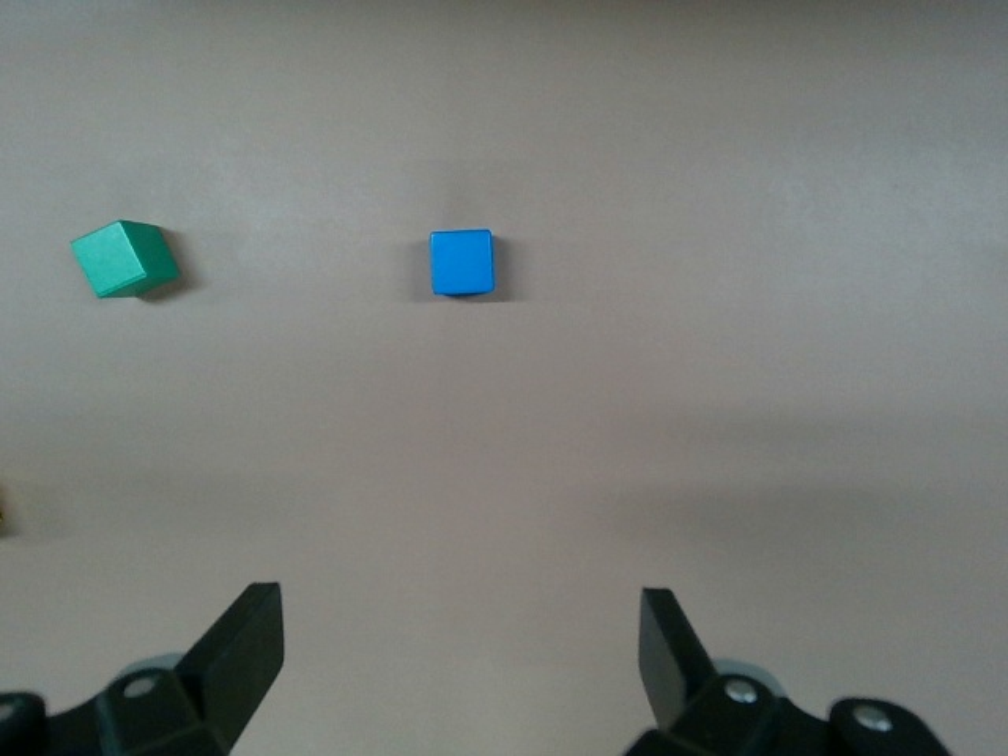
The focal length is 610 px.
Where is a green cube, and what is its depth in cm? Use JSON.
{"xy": [126, 259], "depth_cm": 49.4}
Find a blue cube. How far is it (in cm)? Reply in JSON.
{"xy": [463, 260], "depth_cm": 47.1}
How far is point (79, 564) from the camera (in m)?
0.59
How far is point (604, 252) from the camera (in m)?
0.53
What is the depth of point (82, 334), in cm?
55.6
